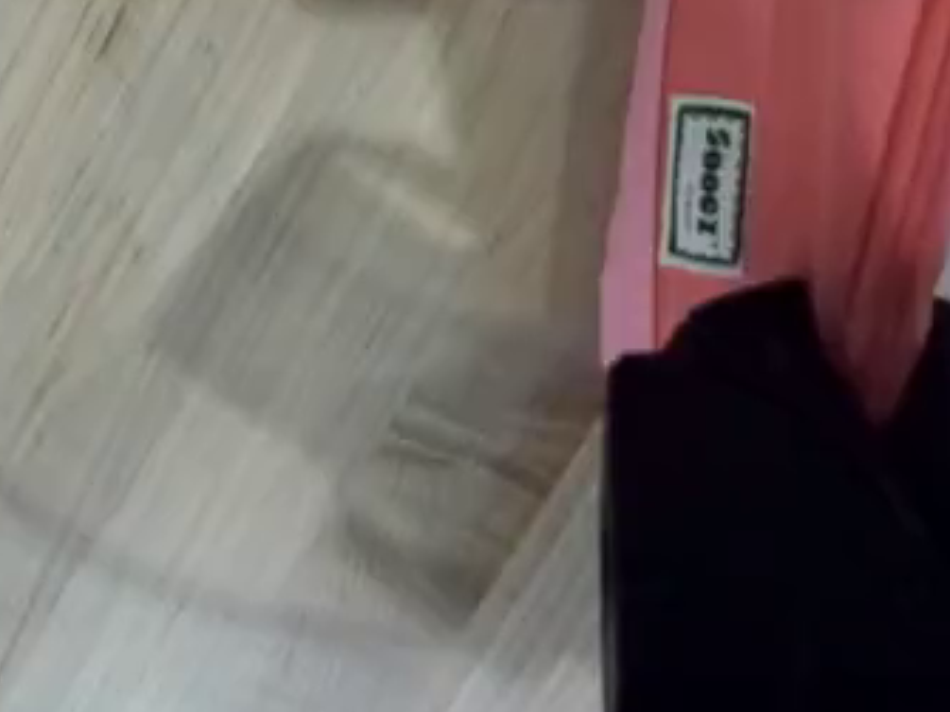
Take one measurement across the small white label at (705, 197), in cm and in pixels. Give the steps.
True size ≈ 3.4 cm
Opposite edges: (702, 270), (711, 97)
Apparent size = √((711 - 702)² + (270 - 97)²) = 173 px
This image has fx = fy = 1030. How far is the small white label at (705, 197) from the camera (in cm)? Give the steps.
Distance = focal length × true size / apparent size = 1030 × 3.4 / 173 = 20.2 cm
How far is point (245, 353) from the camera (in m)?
0.248
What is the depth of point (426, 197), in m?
0.249
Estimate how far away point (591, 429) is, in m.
0.267
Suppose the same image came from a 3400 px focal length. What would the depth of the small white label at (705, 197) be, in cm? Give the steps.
Distance = focal length × true size / apparent size = 3400 × 3.4 / 173 = 66.8 cm
